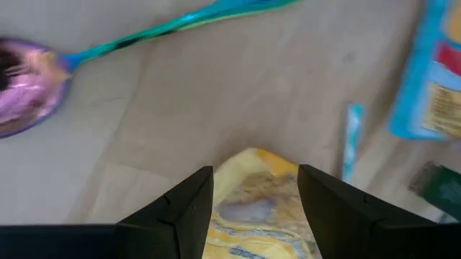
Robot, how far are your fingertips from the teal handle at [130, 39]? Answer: 94mm
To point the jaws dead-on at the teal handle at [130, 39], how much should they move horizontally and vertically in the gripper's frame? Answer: left: 64mm and up: 59mm
